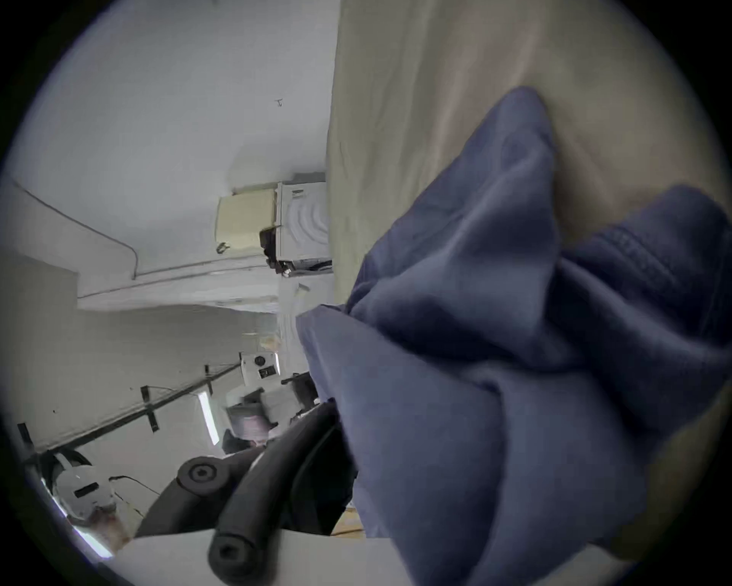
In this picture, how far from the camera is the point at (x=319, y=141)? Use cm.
106.9 cm.
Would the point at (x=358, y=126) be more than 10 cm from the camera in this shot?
Yep
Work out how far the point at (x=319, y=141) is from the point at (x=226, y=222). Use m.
approx 0.840 m
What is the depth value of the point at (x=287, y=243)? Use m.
It's roughly 1.222 m from the lens.
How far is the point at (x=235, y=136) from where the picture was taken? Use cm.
I'd estimate 86.5 cm.
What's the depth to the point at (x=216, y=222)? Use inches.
It's roughly 49.4 in from the lens.
